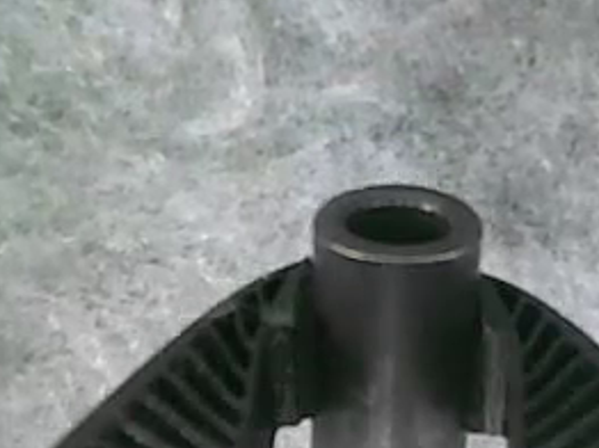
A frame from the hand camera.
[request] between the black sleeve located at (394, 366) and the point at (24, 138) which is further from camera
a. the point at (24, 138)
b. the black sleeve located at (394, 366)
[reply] a.
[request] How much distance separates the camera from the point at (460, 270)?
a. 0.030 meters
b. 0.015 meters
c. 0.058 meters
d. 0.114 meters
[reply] d.
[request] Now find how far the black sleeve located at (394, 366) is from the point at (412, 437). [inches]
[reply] 0.4 inches.
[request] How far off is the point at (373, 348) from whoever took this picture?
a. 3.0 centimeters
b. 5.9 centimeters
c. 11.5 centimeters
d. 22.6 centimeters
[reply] c.
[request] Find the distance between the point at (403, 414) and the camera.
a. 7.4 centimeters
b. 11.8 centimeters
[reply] b.
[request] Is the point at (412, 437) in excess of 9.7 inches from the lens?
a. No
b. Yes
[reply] a.
